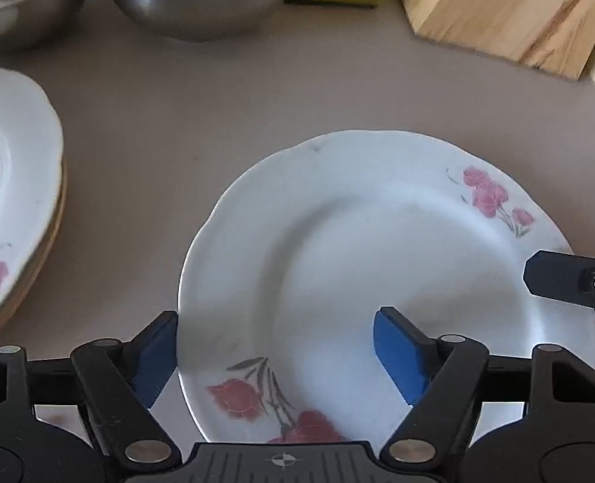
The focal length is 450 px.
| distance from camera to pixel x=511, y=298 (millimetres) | 170 |
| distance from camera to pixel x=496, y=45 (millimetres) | 288 |
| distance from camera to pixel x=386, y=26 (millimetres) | 291 |
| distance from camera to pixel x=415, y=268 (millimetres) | 177 |
